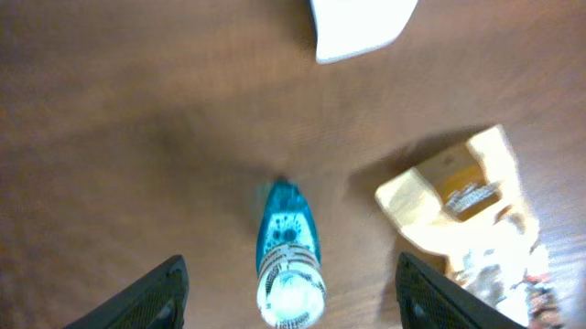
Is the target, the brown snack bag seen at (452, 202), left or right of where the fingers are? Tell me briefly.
Pretty sure it's right.
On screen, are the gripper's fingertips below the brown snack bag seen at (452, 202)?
Yes.
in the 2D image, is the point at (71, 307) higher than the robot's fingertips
No.
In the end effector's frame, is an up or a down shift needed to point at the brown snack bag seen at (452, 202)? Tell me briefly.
Shift down.
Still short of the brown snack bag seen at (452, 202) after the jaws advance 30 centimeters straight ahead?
no
